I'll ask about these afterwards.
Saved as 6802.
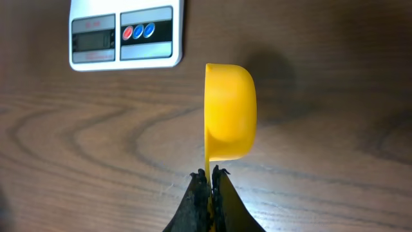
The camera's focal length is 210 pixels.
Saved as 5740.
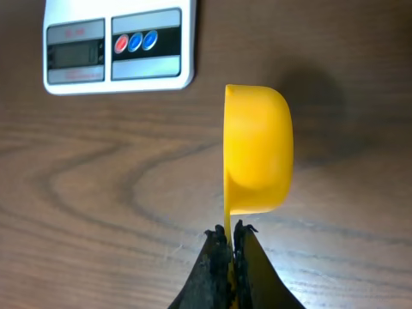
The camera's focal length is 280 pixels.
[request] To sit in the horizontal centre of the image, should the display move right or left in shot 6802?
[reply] right
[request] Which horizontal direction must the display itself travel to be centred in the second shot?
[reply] right
